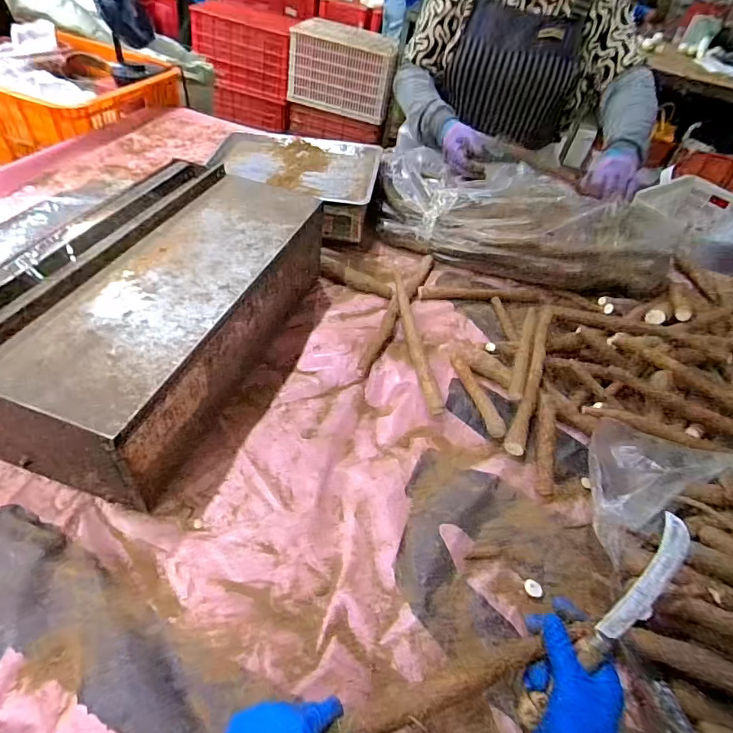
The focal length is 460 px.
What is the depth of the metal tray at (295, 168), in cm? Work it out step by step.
Opposite edges: (210, 158), (377, 177)
Physical size ~ 33.3 cm
Size in pixels = sqrt((377 - 210)**2 + (177 - 158)**2) = 168 px
Distance = focal length * physical size / size in pixels = 460 * 33.3 / 168 = 91.2 cm
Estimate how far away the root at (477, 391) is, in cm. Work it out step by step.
Opposite edges: (455, 352), (502, 439)
Physical size ~ 14.8 cm
Size in pixels = sqrt((502 - 455)**2 + (439 - 352)**2) = 99 px
Distance = focal length * physical size / size in pixels = 460 * 14.8 / 99 = 68.8 cm
